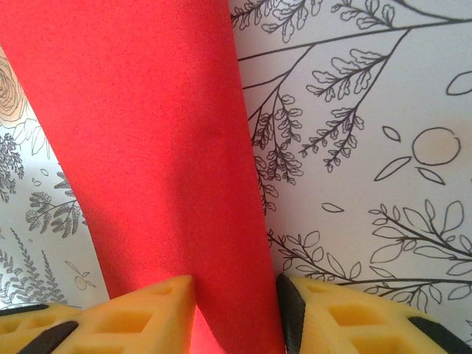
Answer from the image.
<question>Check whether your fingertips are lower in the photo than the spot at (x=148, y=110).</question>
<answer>Yes.</answer>
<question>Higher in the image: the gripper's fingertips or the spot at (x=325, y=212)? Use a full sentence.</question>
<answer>In the image, the spot at (x=325, y=212) appears higher than the gripper's fingertips.</answer>
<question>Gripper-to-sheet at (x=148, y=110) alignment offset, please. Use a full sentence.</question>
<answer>Aligning the claw with the sheet at (x=148, y=110) in the gripper frame takes 0.029 m to the left and 0.052 m up.</answer>
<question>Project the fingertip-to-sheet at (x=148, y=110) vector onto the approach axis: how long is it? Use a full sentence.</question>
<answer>For the fingertips to be even with the sheet at (x=148, y=110), the arm must advance 0.021 m.</answer>
